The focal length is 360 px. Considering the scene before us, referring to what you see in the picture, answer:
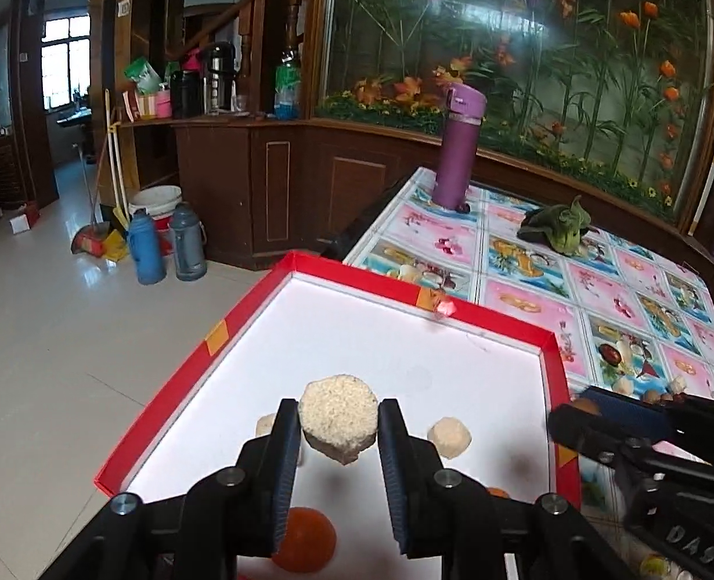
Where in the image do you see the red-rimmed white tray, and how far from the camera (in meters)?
(236,325), 0.257 meters

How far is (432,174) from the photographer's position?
2.455 feet

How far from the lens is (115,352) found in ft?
3.745

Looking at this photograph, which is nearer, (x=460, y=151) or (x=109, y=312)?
(x=460, y=151)

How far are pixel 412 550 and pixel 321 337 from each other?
0.223m

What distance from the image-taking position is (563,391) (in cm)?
23.3

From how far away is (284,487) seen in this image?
0.076 meters

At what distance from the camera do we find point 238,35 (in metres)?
1.410

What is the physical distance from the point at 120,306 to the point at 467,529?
169.6 cm

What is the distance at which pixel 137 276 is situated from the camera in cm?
149.5

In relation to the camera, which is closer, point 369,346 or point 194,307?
point 369,346

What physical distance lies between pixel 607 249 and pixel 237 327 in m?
0.684

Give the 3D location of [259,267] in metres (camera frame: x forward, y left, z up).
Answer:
(1.684, 0.468, 0.111)

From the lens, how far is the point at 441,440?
0.651 ft

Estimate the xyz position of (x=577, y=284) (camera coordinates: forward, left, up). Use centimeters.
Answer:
(45.1, -32.3, 1.4)

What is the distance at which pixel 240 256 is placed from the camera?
164.8cm

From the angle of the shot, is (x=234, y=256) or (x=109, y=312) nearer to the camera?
(x=109, y=312)

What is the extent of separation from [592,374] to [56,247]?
2.658 meters
